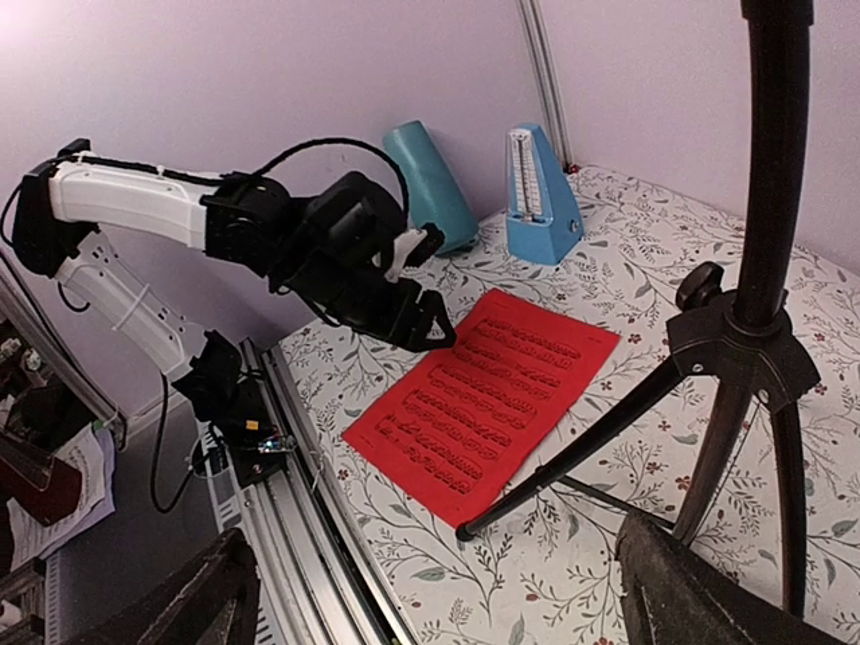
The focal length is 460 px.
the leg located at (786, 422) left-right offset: right: 0.139 meters
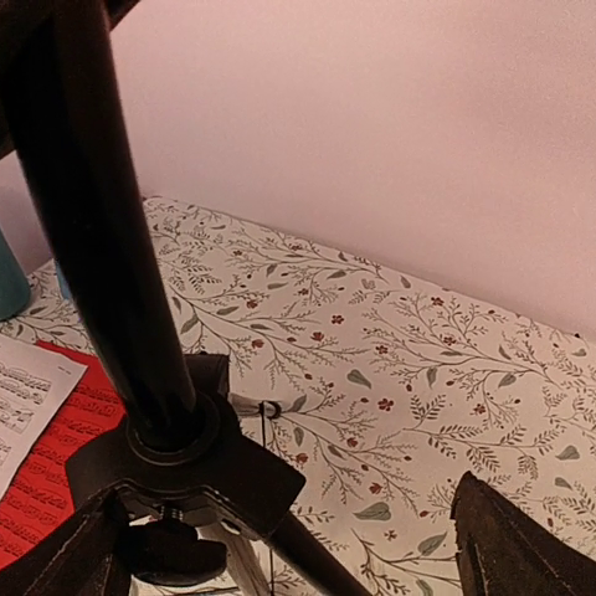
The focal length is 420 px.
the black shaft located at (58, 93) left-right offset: left: 0.034 meters
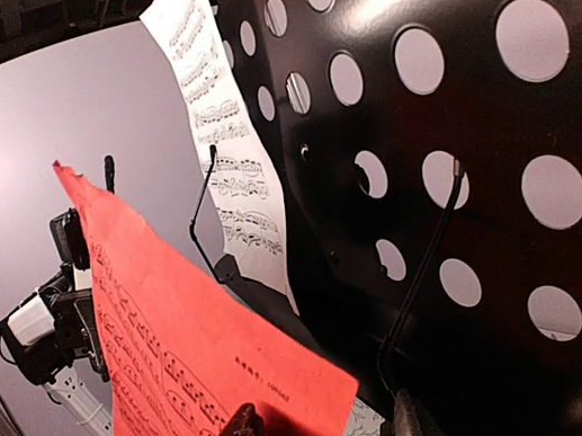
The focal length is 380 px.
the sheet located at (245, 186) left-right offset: left: 0.064 meters
